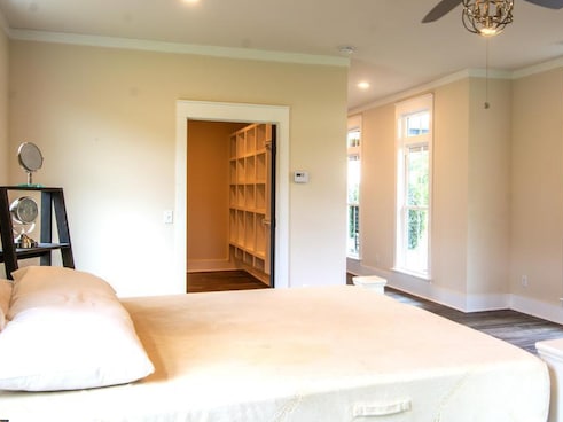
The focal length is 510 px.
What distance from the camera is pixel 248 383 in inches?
59.4

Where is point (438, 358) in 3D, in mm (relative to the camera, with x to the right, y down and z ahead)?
(529, 495, 1721)

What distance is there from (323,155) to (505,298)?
2.75 metres

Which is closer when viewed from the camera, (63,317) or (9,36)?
(63,317)

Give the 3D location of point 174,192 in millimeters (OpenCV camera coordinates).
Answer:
(-976, -175, 4765)

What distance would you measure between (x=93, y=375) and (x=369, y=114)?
22.4 feet

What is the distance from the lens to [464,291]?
5723 mm

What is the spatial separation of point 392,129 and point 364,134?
86cm

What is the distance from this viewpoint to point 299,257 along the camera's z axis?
5056 millimetres

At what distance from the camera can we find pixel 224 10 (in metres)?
3.82

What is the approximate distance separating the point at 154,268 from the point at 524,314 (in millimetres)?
3943

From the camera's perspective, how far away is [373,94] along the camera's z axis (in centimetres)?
694

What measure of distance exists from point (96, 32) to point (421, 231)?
174 inches

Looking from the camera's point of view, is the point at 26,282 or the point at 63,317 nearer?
the point at 63,317

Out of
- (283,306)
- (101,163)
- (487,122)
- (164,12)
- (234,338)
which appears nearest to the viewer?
(234,338)

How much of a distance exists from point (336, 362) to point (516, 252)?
4776 millimetres

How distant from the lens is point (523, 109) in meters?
5.61

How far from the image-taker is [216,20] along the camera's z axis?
403 centimetres

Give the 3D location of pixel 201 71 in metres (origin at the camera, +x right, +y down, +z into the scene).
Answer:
(-0.75, -1.30, 4.80)

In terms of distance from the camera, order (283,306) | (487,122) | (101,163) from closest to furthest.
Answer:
1. (283,306)
2. (101,163)
3. (487,122)

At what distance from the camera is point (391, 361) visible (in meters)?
1.69

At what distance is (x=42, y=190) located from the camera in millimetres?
3325

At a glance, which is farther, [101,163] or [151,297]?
[101,163]
